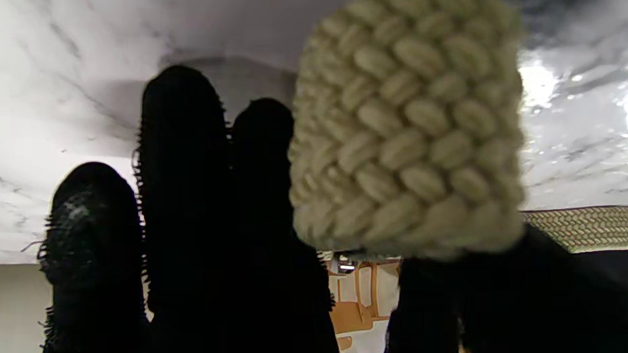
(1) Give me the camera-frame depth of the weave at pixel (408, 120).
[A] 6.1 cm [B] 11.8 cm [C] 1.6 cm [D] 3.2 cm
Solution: [A]
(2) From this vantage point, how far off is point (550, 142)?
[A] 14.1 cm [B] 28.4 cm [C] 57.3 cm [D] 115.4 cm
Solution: [A]
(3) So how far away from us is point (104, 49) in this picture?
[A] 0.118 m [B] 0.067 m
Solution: [B]
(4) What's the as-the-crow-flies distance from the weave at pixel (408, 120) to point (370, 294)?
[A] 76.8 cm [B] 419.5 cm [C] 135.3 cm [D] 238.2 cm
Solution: [A]
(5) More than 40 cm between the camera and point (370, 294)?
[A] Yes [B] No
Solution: [A]
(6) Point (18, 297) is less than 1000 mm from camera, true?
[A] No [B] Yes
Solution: [B]
